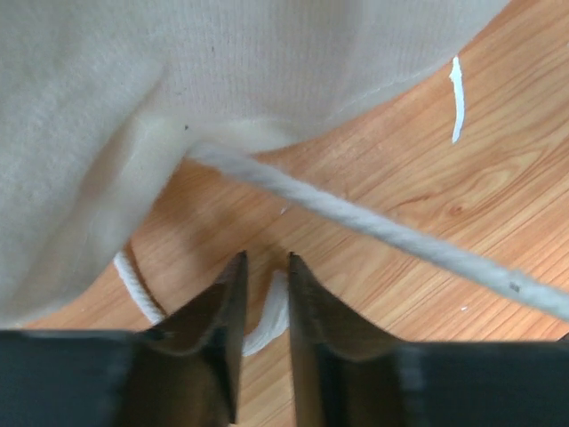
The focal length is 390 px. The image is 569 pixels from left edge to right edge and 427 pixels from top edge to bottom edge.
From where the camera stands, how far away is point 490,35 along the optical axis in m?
0.156

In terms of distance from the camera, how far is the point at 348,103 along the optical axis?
0.094m

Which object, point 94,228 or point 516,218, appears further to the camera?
point 516,218

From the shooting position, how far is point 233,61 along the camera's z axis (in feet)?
0.242

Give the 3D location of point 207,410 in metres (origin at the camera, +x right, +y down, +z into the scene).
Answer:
(-0.012, 0.031, 0.060)

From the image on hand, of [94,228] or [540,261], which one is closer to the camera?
[94,228]

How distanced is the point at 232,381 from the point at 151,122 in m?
0.063

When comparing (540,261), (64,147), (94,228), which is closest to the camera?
(64,147)

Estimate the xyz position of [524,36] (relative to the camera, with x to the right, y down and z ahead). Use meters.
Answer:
(0.097, -0.071, 0.157)

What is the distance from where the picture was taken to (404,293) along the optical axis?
0.523ft

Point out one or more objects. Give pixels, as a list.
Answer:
- white cord (386, 227)

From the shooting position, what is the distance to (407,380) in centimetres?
3.7

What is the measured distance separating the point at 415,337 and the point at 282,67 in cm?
12.9

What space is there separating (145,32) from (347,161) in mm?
106

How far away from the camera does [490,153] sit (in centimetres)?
15.9

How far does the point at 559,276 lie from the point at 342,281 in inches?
3.70

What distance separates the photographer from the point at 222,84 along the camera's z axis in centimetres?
7.9

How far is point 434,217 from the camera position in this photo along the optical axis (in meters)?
0.159
